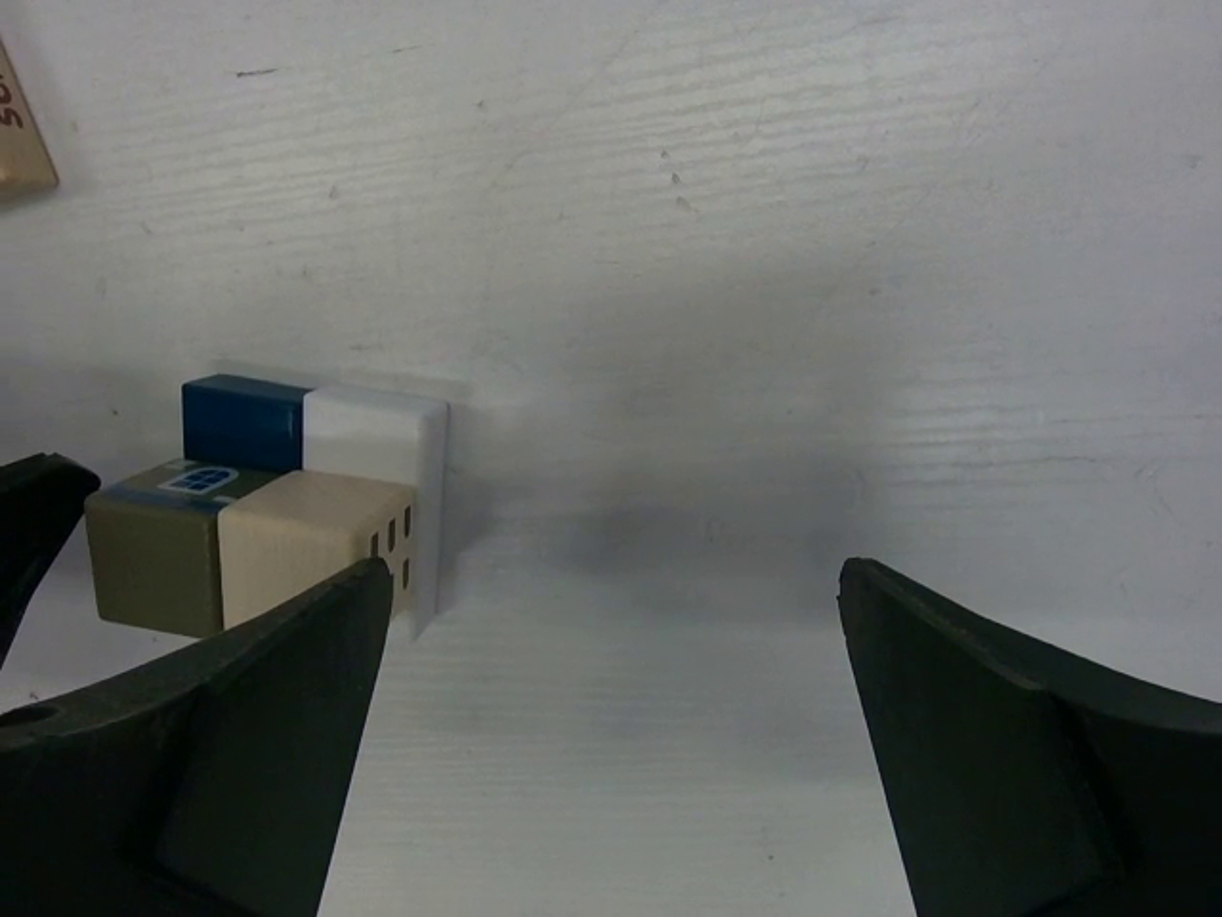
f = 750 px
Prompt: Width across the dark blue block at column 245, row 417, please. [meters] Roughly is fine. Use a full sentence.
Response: The breadth of the dark blue block at column 245, row 417 is about 0.02 m.

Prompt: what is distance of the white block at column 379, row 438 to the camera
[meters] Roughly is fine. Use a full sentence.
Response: The distance from the camera to the white block at column 379, row 438 comes out to 0.17 m.

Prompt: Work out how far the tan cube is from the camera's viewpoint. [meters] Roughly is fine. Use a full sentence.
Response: The tan cube sits 0.15 m from the camera.

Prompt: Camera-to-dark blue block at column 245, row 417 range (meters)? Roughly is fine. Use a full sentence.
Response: The range from the camera to the dark blue block at column 245, row 417 is 0.17 m.

